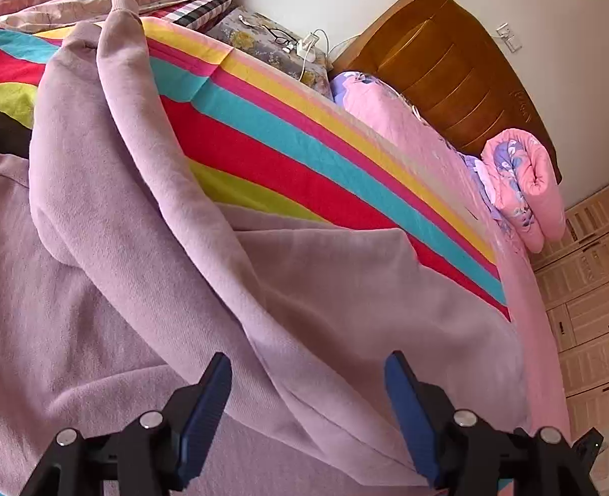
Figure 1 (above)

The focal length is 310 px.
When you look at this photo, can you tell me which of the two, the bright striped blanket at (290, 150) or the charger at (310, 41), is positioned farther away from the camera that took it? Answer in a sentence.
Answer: Comparing how far the bright striped blanket at (290, 150) and the charger at (310, 41) are from the camera, the farther is the charger.
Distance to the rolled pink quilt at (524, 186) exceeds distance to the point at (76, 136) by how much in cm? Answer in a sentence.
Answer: Seen from the camera, the rolled pink quilt at (524, 186) lies further off than the point at (76, 136) by about 109.5 cm.
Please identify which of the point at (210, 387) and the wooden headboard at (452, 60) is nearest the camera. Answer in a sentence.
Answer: Between the point at (210, 387) and the wooden headboard at (452, 60), the one closer to the camera is the point at (210, 387).
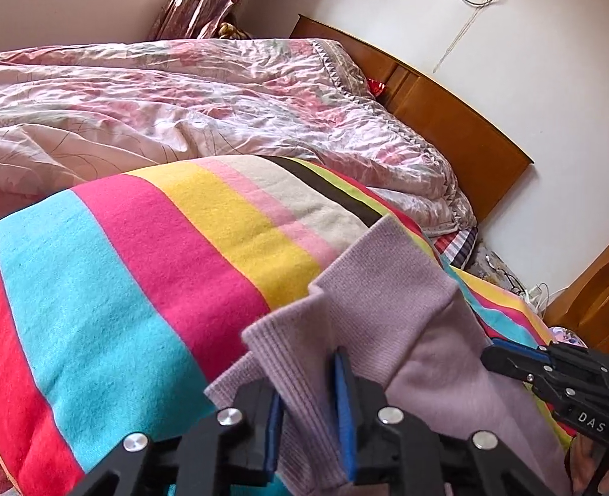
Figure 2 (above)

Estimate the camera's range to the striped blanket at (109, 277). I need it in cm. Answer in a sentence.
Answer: From where the picture was taken, the striped blanket at (109, 277) is about 12.2 cm away.
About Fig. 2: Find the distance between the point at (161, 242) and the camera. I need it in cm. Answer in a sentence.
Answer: From where the picture was taken, the point at (161, 242) is about 14.7 cm away.
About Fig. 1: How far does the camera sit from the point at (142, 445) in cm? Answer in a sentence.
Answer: The camera sees the point at (142, 445) at a depth of 5.7 cm.
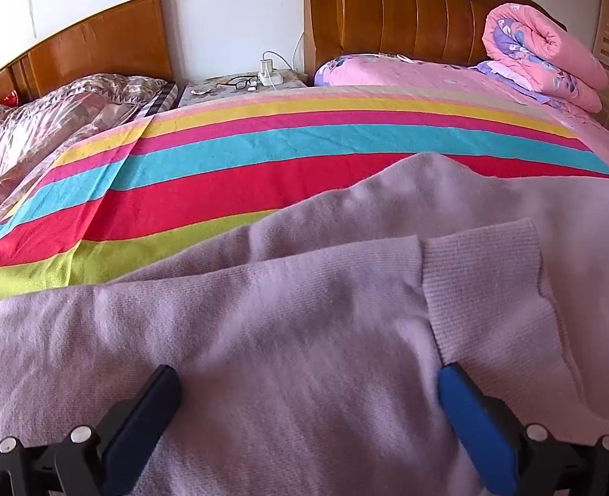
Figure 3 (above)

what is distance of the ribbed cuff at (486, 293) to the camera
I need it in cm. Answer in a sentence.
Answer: Judging by eye, the ribbed cuff at (486, 293) is 10.9 cm from the camera.
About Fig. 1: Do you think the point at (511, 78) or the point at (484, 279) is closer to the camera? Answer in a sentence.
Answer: Weighing the point at (511, 78) against the point at (484, 279) for camera distance, the nearer is the point at (484, 279).
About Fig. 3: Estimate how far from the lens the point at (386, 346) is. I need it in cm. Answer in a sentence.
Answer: The depth of the point at (386, 346) is 10.5 cm.
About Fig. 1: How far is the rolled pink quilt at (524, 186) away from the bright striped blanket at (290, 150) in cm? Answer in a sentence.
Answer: From the rolled pink quilt at (524, 186) to the bright striped blanket at (290, 150) it is 142.7 cm.
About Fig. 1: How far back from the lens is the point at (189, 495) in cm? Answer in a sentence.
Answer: From the lens, the point at (189, 495) is about 12.6 cm away.
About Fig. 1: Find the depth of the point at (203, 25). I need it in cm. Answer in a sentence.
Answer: From the lens, the point at (203, 25) is about 83.5 cm away.
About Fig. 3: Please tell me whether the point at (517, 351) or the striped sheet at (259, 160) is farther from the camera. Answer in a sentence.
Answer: Of the two, the point at (517, 351) and the striped sheet at (259, 160), the farther is the striped sheet at (259, 160).
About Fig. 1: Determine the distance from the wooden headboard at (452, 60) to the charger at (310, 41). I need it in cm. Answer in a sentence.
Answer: The distance from the wooden headboard at (452, 60) to the charger at (310, 41) is 67.8 cm.
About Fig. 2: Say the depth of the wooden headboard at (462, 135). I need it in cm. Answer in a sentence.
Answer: From the lens, the wooden headboard at (462, 135) is about 132.3 cm away.
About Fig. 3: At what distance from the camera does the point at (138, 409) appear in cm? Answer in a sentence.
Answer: The point at (138, 409) appears at a camera distance of 7.3 cm.
